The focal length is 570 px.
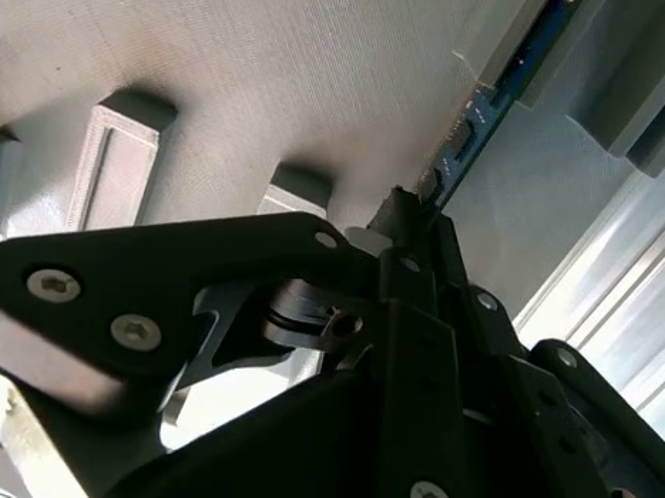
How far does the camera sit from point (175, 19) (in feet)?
0.475

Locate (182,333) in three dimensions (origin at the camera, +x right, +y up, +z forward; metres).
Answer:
(-0.021, -0.012, 0.080)

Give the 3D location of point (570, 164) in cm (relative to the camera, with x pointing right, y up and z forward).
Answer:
(6.7, 2.4, 15.5)

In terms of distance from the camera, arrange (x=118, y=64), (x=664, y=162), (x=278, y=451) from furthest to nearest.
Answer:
(x=118, y=64), (x=664, y=162), (x=278, y=451)

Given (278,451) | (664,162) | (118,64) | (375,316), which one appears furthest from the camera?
(118,64)

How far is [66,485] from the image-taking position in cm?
6.9

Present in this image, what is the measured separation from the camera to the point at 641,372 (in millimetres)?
196

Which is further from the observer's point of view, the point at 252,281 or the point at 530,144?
the point at 530,144

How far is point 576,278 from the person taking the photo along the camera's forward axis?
0.178 metres

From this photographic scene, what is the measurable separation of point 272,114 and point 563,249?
0.313 feet

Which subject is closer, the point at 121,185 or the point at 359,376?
the point at 359,376

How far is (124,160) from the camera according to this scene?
156 mm

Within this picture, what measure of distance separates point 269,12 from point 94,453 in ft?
0.363

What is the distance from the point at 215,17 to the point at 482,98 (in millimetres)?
69

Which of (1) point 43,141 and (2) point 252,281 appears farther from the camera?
(1) point 43,141

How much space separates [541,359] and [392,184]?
0.227 feet

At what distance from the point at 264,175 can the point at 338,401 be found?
0.095 m

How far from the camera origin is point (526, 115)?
0.490ft

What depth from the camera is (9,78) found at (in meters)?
0.157

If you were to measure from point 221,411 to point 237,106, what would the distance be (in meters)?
0.125

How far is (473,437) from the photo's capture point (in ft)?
0.290

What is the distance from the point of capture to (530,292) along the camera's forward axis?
0.178 m

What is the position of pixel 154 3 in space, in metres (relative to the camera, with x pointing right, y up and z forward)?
(-0.044, 0.061, 0.144)
